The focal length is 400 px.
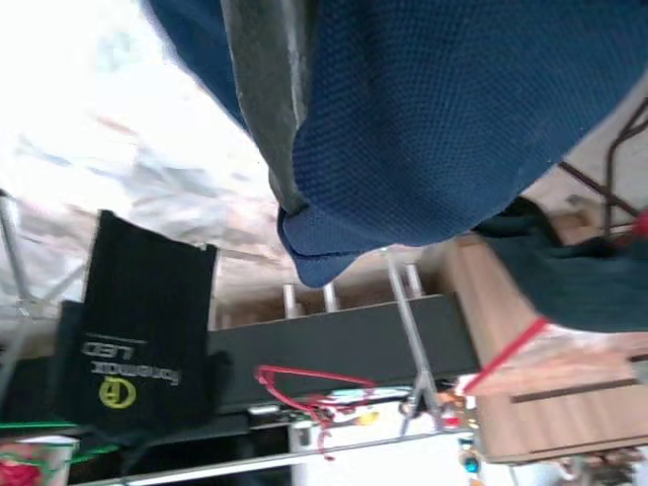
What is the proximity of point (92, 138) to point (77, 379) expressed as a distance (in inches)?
25.19

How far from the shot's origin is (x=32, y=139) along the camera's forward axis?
43.00 inches

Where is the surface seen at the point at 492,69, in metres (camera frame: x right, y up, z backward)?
(0.034, 0.037, -0.082)

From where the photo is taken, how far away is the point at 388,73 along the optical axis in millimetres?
82

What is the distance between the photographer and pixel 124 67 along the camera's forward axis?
944 millimetres

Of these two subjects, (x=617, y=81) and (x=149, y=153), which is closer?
(x=617, y=81)

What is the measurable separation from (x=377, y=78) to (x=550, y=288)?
387mm

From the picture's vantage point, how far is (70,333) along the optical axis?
3.172ft

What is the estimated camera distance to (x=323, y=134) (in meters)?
0.085

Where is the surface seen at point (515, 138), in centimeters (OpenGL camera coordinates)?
(4.3, 2.5, -9.0)

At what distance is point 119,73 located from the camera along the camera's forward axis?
955 mm

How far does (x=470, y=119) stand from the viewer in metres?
0.088

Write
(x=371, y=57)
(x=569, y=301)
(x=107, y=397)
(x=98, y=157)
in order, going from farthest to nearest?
(x=98, y=157) > (x=107, y=397) > (x=569, y=301) > (x=371, y=57)

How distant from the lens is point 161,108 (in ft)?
3.436

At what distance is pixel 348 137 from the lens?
0.084 m

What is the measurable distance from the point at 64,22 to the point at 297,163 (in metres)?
1.053

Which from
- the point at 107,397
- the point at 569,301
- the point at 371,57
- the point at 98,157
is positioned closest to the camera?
the point at 371,57

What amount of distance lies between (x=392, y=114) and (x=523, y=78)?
0.028 m

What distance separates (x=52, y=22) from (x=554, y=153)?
3.575 ft

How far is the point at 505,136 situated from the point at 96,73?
111.5 centimetres

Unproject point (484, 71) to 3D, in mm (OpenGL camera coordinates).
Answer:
(33, 37, -82)

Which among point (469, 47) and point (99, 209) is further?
point (99, 209)

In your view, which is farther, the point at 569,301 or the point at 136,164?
the point at 136,164
